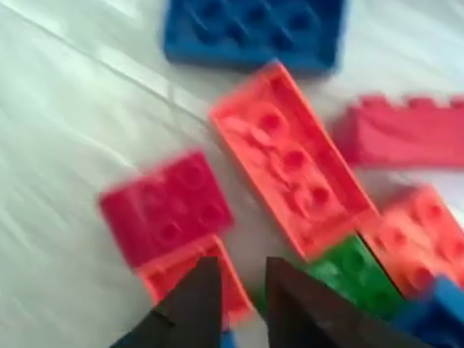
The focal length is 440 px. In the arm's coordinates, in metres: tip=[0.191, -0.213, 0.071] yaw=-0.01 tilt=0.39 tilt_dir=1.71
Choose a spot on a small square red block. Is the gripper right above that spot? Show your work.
Small square red block: at (168, 208)
Going straight down, the gripper lands at: (229, 258)
Offset right in the picture ≈ -0.023 m
Offset up in the picture ≈ 0.020 m
Picture right, in the arm's axes = (cos(yaw), sin(yaw)) = (cos(-0.01), sin(-0.01)) = (1.000, -0.010)
Picture up, in the arm's axes = (-sin(yaw), cos(yaw)) = (0.010, 1.000)
Move = offset right · picture right + offset up · picture up = -0.023 · (1.000, -0.010) + 0.020 · (0.010, 1.000) = (-0.023, 0.020) m
New position = tip + move = (0.191, -0.213) + (-0.023, 0.020) = (0.168, -0.193) m
Distance to move = √((-0.023)² + 0.020²) = 0.030 m
Lined up (within 0.02 m)? 0.030 ≥ 0.02, so no
